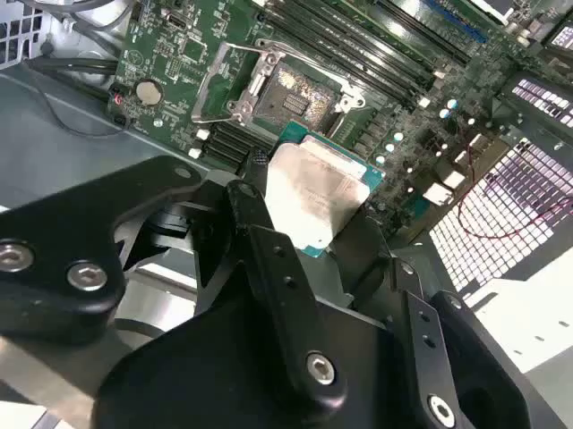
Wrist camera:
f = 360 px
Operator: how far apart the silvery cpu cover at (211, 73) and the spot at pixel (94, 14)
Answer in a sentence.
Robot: That's roughly 4.0 inches.
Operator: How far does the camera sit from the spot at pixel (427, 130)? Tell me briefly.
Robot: 12.3 inches, roughly.
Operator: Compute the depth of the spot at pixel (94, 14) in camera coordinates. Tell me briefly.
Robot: Roughly 11.0 inches.
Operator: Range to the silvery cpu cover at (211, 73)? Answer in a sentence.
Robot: The camera is 11.4 inches from the silvery cpu cover at (211, 73).
